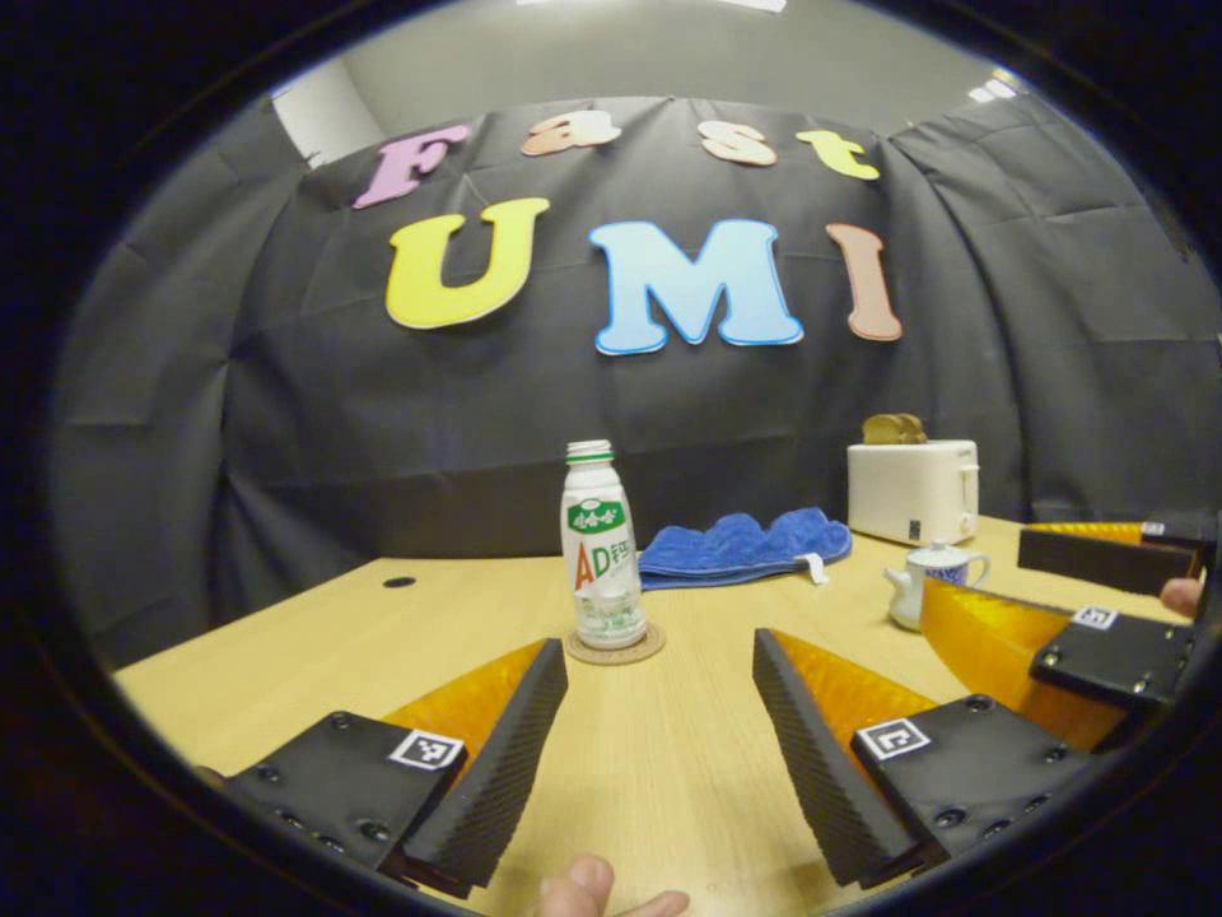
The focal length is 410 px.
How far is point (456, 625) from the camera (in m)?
0.394
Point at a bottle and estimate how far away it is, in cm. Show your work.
Pixel: (597, 524)
Edge pixels: (562, 550), (634, 540)
Size in the image = √((634 - 562)² + (550 - 540)²) = 73 px
True size ≈ 6.1 cm
Depth = focal length × true size / size in the image = 410 × 6.1 / 73 = 34.3 cm
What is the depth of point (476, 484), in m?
0.672
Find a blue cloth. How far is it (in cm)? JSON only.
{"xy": [727, 555], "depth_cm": 49.3}
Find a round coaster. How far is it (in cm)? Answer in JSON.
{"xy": [609, 657], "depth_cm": 31.6}
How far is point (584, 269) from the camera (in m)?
0.657
